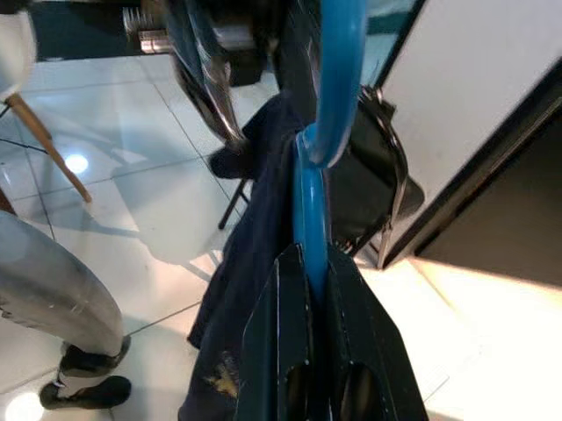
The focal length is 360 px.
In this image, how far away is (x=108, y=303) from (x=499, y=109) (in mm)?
890

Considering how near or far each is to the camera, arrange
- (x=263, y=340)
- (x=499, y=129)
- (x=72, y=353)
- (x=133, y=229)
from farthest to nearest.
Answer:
(x=133, y=229)
(x=499, y=129)
(x=72, y=353)
(x=263, y=340)

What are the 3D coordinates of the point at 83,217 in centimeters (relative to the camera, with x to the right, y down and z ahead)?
(-61.8, 2.7, 108.0)

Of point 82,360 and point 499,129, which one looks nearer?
point 82,360

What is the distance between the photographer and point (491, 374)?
101.1cm

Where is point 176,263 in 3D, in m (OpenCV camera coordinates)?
(-0.318, 0.164, 1.054)

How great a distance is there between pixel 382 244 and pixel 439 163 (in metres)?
0.264

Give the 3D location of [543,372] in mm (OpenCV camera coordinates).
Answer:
(780, 488, 1045)

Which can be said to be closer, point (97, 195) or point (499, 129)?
point (499, 129)

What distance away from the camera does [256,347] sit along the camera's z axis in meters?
0.069

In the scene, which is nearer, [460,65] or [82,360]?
[82,360]

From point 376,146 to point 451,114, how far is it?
0.324m

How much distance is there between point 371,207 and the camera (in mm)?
824

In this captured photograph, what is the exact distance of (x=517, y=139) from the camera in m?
0.805

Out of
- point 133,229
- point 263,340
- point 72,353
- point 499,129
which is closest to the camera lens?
point 263,340

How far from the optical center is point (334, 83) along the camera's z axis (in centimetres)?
6.3

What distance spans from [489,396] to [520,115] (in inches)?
30.03

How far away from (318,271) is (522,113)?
2.922ft

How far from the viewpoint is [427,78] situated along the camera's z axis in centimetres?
89.8

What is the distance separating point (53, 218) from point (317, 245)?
1.196 metres

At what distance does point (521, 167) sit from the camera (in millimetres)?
899

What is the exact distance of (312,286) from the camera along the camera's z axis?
0.274 feet

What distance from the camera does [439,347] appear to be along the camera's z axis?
1037 millimetres
